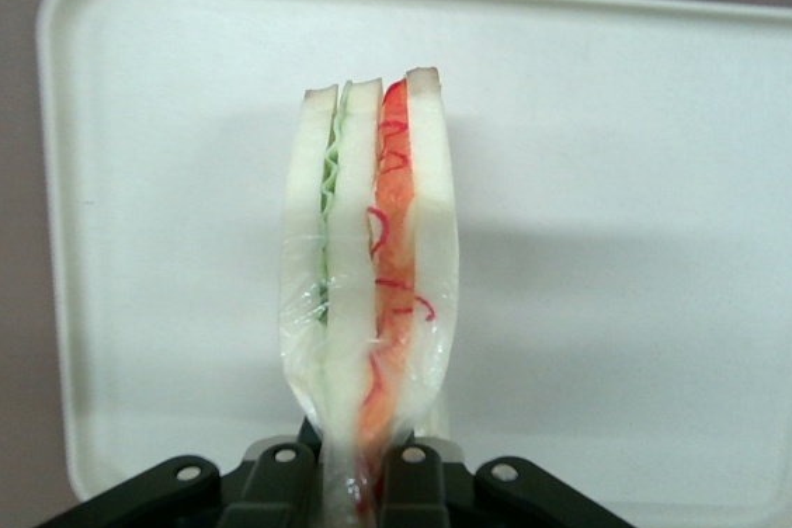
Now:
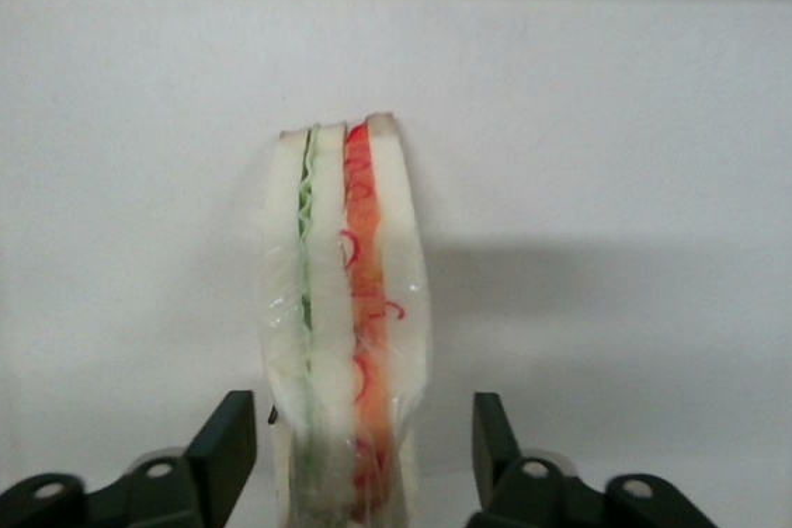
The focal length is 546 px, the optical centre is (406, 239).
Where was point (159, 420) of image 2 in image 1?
[237, 372]
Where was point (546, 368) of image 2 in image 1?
[578, 349]
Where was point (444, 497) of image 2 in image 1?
[479, 455]
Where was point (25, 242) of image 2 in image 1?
[134, 209]
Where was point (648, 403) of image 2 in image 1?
[663, 386]
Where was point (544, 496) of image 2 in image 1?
on the gripper
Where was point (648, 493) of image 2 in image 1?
on the gripper
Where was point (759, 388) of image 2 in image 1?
[761, 379]
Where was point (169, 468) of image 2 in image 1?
on the gripper
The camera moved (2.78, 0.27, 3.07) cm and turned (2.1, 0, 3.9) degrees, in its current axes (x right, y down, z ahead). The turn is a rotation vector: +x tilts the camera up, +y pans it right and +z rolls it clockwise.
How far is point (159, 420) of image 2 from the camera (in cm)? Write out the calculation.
Same point in image 1: (237, 372)
Lens distortion: small
Without the rotation = (237, 372) rotated by (-2.1, 0, -3.9) degrees = (246, 405)
Shift in x = 246 - 159 = 87 px
Pixels from centre = 246 - 406 = -160 px
Depth = (focal length * move right - pixels from centre * move ahead) / shift = (546 * 2.78 - (-160) * 3.07) / 87 = (1517.88 - (-491.2)) / 87 = 2009.08 / 87 = 23.1 cm
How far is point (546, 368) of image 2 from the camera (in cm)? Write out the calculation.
Same point in image 1: (578, 349)
Lens distortion: small
Without the rotation = (578, 349) rotated by (-2.1, 0, -3.9) degrees = (587, 358)
Shift in x = 587 - 546 = 41 px
Pixels from centre = 587 - 406 = 181 px
Depth = (focal length * move right - pixels from centre * move ahead) / shift = (546 * 2.78 - 181 * 3.07) / 41 = (1517.88 - 555.67) / 41 = 962.21 / 41 = 23.5 cm
